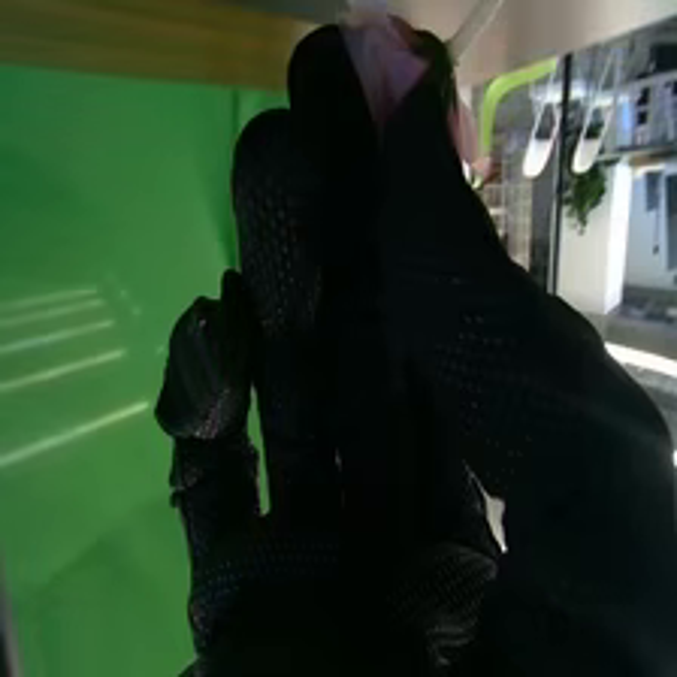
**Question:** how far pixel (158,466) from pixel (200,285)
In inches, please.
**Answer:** 14.1 in

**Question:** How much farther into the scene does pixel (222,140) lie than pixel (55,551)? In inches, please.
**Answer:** 8.8 in

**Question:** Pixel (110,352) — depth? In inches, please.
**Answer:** 38.5 in

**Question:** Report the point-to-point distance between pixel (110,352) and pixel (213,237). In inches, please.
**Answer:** 14.3 in

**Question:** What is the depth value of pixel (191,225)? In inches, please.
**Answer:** 43.7 in

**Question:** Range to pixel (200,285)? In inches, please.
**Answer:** 45.1 in

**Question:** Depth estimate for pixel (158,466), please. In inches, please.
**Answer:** 43.3 in

